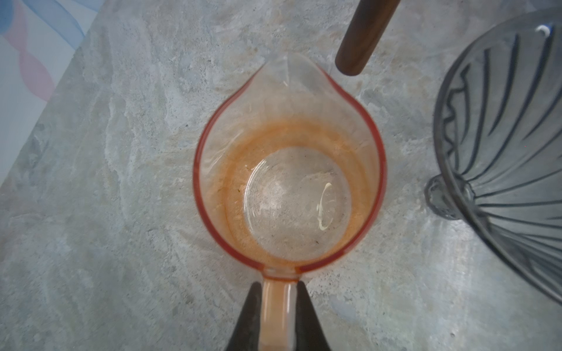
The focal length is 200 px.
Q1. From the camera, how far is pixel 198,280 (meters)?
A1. About 0.156 meters.

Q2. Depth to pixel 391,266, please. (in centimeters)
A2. About 13.8 centimeters.

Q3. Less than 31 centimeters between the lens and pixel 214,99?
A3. Yes.

